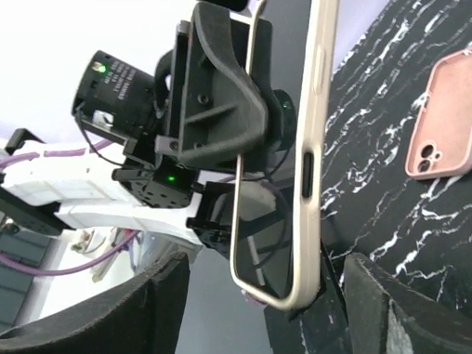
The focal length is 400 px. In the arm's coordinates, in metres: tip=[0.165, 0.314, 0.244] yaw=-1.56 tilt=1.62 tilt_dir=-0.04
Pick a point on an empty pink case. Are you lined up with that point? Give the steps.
Empty pink case: pixel (452, 108)
Going straight down, the gripper lands at: (291, 274)
Gap right in the image ≈ 0.035 m
Gap up in the image ≈ 0.279 m
Image right, in the arm's axes = (cos(yaw), sin(yaw)) = (cos(-1.56), sin(-1.56)) = (0.011, -1.000)
Image up, in the arm's axes = (-sin(yaw), cos(yaw)) = (1.000, 0.011)
Move = gap right · image right + gap up · image up = 0.035 · (0.011, -1.000) + 0.279 · (1.000, 0.011) = (0.279, -0.032) m
Goal = tip + move = (0.165, 0.314) + (0.279, -0.032) = (0.444, 0.282) m
Length of the move = √(0.279² + (-0.032)²) = 0.281 m
Lined up (within 0.02 m)? 0.281 ≥ 0.02, so no
